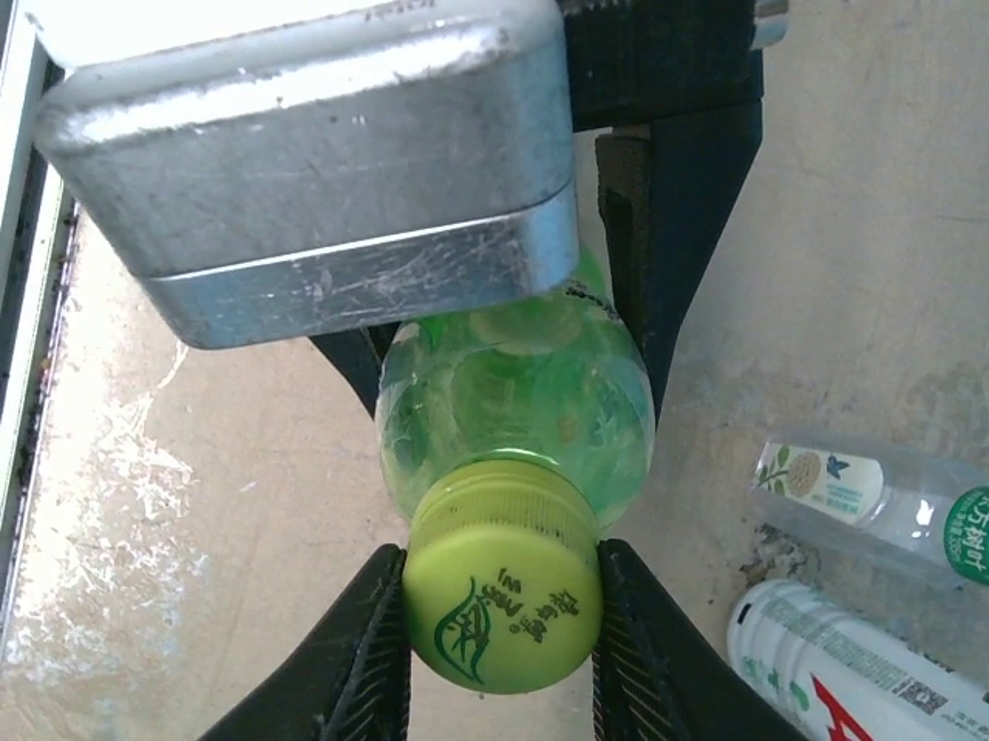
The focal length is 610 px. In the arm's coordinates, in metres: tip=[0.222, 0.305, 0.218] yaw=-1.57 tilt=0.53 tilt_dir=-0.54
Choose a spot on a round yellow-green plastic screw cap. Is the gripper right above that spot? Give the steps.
Round yellow-green plastic screw cap: pixel (499, 579)
Going straight down, the gripper lands at: (504, 573)
Offset right in the picture: about -0.005 m
Offset up in the picture: about 0.005 m
Picture right, in the arm's axes = (cos(yaw), sin(yaw)) = (cos(-1.57), sin(-1.57)) = (0.001, -1.000)
Picture up, in the arm's axes = (-sin(yaw), cos(yaw)) = (1.000, 0.001)
Move = offset right * picture right + offset up * picture up = -0.005 * (0.001, -1.000) + 0.005 * (1.000, 0.001) = (0.005, 0.005) m
New position = tip + move = (0.222, 0.305) + (0.005, 0.005) = (0.227, 0.310) m
Length of the move = sqrt(0.005^2 + 0.005^2) = 0.007 m
Lined up (within 0.02 m)? 0.007 < 0.02, so yes
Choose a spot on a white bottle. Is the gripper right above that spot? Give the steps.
White bottle: pixel (893, 505)
Going straight down, the gripper lands at: (504, 573)
Offset right in the picture: about 0.211 m
Offset up in the picture: about -0.035 m, after correcting for the viewing angle (in raw pixels, the point is above the landing spot)
Picture right, in the arm's axes = (cos(yaw), sin(yaw)) = (cos(-1.57), sin(-1.57)) = (0.001, -1.000)
Picture up, in the arm's axes = (-sin(yaw), cos(yaw)) = (1.000, 0.001)
Move = offset right * picture right + offset up * picture up = 0.211 * (0.001, -1.000) + (-0.035) * (1.000, 0.001) = (-0.035, -0.211) m
New position = tip + move = (0.222, 0.305) + (-0.035, -0.211) = (0.187, 0.094) m
Length of the move = sqrt((-0.035)^2 + (-0.211)^2) = 0.214 m
Lined up (within 0.02 m)? 0.214 >= 0.02, so no
